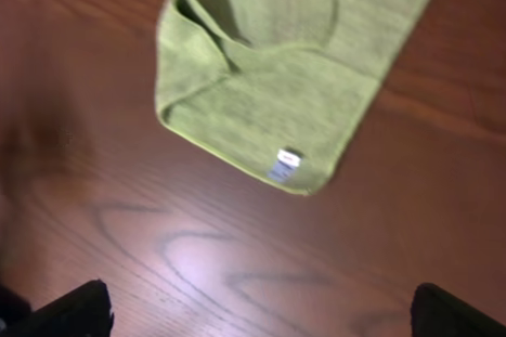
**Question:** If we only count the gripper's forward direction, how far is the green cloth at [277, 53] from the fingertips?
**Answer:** Roughly 0.323 m ahead of the tips.

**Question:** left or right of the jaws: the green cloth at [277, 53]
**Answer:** Right, judging by the image.

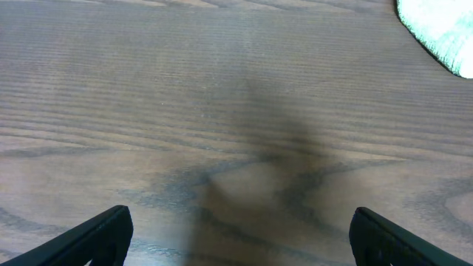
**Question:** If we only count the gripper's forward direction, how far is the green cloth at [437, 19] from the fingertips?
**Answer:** Roughly 0.222 m ahead of the tips.

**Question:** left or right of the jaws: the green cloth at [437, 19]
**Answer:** Right, judging by the image.

